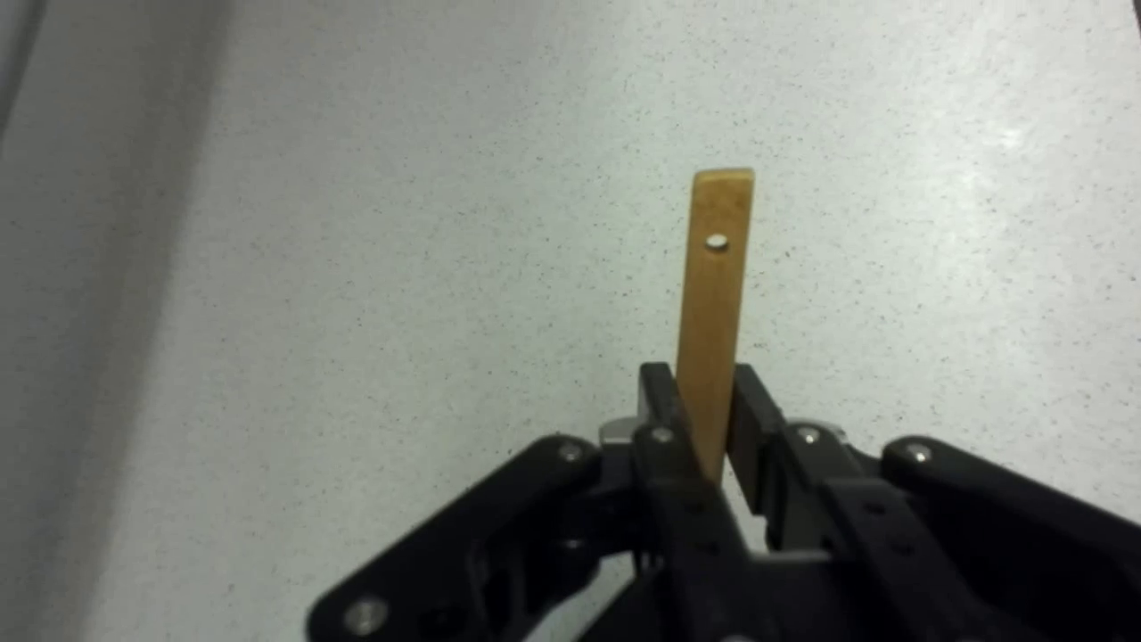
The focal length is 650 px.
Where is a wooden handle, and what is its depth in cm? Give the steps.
Location: (718, 208)
Edges: (681, 321), (737, 327)
Apparent size = sqrt((737 - 681)**2 + (327 - 321)**2) = 56 px
Real size ~ 1.2 cm
Depth = focal length * real size / apparent size = 650 * 1.2 / 56 = 13.9 cm
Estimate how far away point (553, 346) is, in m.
0.365
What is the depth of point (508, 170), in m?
0.408
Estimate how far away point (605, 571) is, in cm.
32.3
